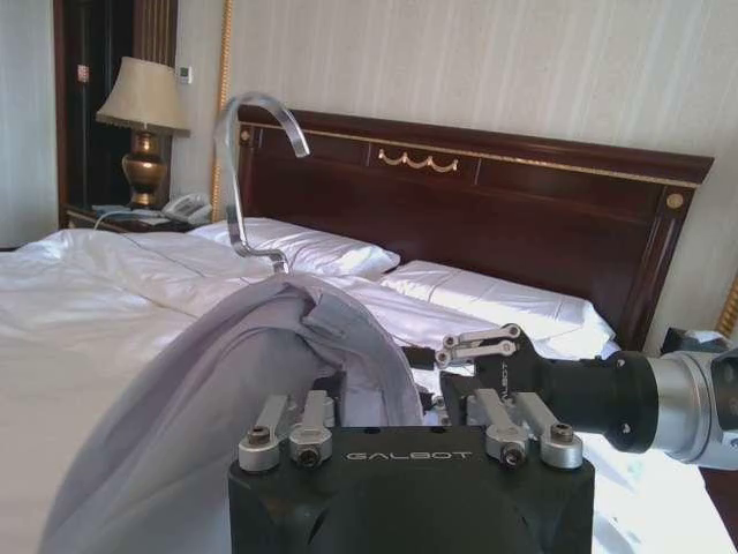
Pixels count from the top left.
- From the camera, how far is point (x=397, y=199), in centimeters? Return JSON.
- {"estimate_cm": 193.5}
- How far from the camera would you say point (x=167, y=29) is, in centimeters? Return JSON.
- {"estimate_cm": 246.6}
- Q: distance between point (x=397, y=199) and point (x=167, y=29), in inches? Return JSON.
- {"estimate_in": 66.4}
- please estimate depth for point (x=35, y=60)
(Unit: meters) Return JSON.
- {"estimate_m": 2.949}
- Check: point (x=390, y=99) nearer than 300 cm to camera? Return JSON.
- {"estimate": true}
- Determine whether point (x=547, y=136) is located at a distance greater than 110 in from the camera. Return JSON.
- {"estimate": false}
